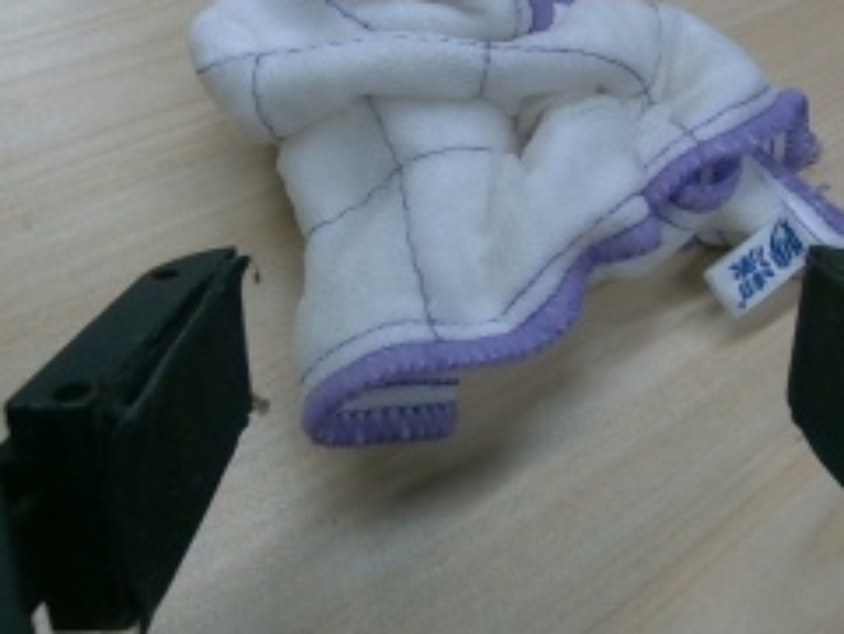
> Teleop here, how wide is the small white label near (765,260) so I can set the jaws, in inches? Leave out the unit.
0.5
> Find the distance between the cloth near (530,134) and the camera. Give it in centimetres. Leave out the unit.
15.2
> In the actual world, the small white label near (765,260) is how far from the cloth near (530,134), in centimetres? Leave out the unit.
6.1
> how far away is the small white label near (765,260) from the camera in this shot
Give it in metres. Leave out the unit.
0.167
